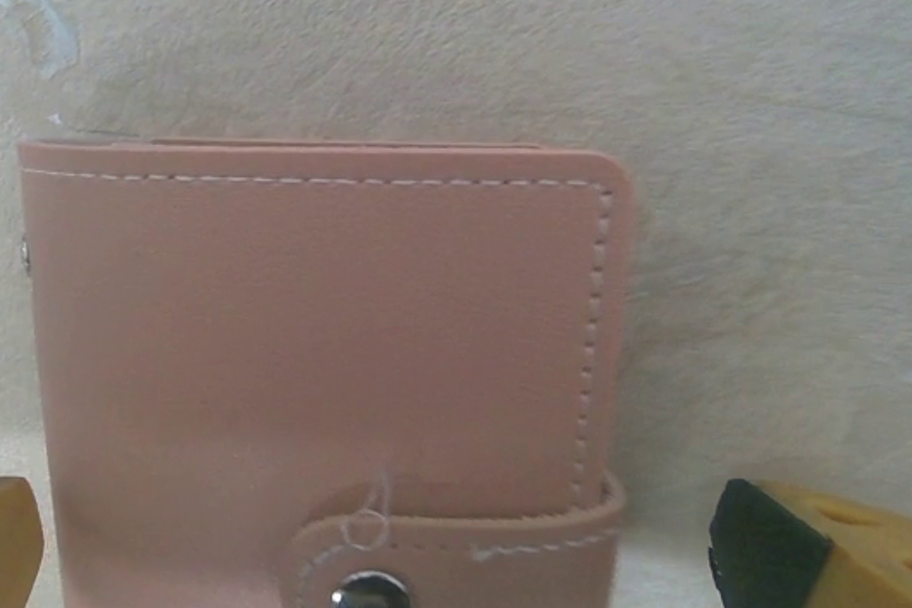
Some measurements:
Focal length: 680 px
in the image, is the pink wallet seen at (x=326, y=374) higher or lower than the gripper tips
higher

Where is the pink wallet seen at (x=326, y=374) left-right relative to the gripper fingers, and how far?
0.6cm left

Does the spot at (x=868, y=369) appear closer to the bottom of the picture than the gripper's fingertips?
no

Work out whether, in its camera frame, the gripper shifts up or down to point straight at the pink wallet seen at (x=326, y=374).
up

